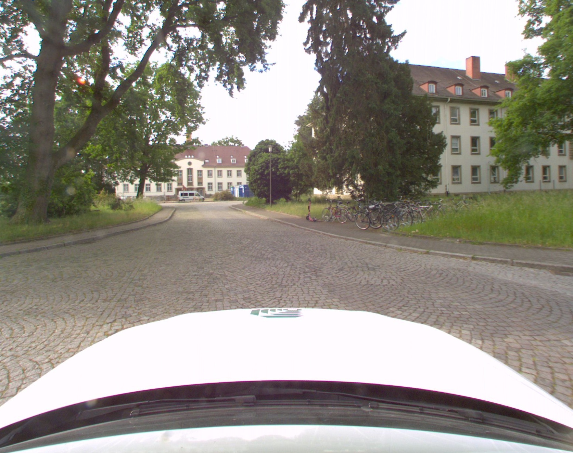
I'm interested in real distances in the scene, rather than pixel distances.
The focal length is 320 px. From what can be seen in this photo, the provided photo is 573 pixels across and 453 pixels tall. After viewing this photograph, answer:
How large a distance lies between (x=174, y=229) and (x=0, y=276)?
25.0 feet

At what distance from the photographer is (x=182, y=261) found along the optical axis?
7.22 meters

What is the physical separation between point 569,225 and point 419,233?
3766 mm

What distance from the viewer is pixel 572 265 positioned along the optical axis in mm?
6732

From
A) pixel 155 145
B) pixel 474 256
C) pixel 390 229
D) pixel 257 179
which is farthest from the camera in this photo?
pixel 155 145

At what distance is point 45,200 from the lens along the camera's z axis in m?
14.4

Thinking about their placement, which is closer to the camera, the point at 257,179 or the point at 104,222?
the point at 104,222

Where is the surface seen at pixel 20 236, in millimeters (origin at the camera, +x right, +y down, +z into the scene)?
(-9653, 342, 11084)

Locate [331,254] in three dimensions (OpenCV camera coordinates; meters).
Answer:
(1.09, 0.65, 7.95)

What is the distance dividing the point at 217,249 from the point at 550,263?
7.57 m

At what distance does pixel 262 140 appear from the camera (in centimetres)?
3179

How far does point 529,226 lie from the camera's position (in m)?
9.03

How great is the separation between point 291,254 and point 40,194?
1328 cm

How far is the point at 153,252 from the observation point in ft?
27.3

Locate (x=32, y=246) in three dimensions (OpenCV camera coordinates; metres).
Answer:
(-8.27, 0.64, 10.01)

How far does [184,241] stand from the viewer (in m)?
10.3

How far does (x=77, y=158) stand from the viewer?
54.9 feet

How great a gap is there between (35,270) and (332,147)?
1884 centimetres

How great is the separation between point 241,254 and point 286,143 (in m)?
24.5

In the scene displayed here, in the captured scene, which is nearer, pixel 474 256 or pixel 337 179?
pixel 474 256

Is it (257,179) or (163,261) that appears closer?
(163,261)

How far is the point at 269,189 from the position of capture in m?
29.7

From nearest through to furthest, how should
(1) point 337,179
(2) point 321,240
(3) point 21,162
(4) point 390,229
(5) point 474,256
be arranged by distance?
(5) point 474,256 < (2) point 321,240 < (4) point 390,229 < (3) point 21,162 < (1) point 337,179
